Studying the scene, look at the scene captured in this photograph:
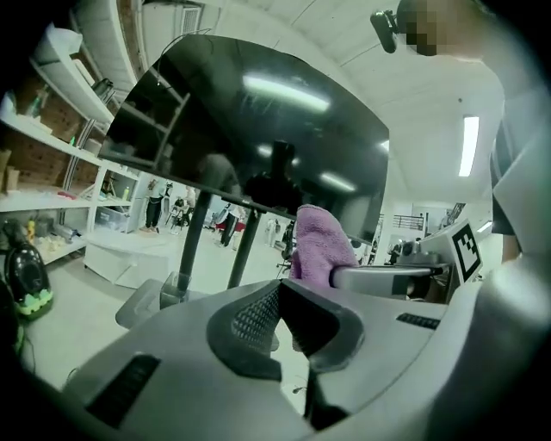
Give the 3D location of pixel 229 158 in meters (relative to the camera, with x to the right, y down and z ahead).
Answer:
(-0.140, -0.173, 0.355)

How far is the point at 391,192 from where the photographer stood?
286.0 centimetres

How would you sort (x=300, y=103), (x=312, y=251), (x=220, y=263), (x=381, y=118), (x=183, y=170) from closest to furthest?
1. (x=312, y=251)
2. (x=183, y=170)
3. (x=300, y=103)
4. (x=381, y=118)
5. (x=220, y=263)

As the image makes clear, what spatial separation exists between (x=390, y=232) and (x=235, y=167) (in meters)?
4.101

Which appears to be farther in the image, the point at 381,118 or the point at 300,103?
the point at 381,118

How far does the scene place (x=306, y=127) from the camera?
41.4 cm

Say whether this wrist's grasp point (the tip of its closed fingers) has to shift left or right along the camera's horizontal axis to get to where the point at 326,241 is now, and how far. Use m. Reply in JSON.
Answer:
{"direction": "right", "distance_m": 0.044}

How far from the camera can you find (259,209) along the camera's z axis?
40.0 centimetres

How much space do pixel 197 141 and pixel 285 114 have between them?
1.002 ft

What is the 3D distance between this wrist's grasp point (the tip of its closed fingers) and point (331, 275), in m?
0.049

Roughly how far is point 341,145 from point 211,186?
20.16 inches

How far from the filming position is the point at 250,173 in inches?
14.86

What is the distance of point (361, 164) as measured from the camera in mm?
505

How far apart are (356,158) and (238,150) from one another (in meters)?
0.490

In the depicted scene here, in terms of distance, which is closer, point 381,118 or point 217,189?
point 217,189

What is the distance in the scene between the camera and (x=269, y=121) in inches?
14.82

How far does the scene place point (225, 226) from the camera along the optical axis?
3.210 meters

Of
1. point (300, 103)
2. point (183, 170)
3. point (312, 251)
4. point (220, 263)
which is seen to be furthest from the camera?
point (220, 263)

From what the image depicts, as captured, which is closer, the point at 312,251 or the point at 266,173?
the point at 312,251

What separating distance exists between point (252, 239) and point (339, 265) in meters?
0.436

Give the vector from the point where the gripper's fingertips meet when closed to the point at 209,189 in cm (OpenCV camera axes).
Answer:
(-20.2, -13.5, 23.8)

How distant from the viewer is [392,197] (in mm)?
2943

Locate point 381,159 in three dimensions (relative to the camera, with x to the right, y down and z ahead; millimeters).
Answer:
(560, -307, 550)

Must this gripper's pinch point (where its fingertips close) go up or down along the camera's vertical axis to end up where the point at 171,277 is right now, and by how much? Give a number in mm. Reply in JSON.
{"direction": "down", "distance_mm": 137}

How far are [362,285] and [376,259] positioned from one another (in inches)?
155.69

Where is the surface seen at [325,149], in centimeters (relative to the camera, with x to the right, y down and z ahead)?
(18.6, -25.8, 44.5)

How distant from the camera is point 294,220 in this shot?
1.411 feet
